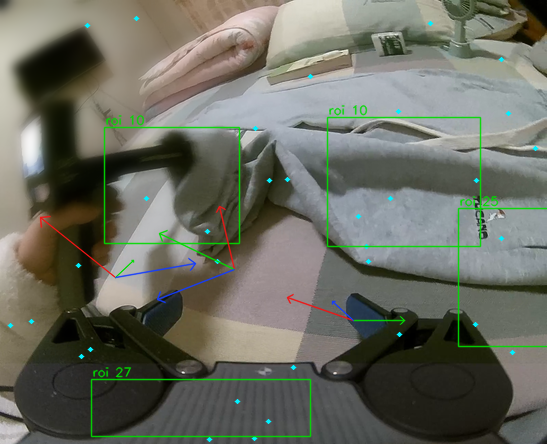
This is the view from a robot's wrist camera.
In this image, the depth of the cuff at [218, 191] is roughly 23.7 centimetres.
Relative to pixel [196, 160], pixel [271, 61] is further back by 55.8 centimetres.
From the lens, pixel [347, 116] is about 34.0 centimetres away.
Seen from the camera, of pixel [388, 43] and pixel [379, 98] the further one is pixel [388, 43].
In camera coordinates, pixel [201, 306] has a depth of 24.4 centimetres.
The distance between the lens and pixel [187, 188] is 21.9 centimetres.
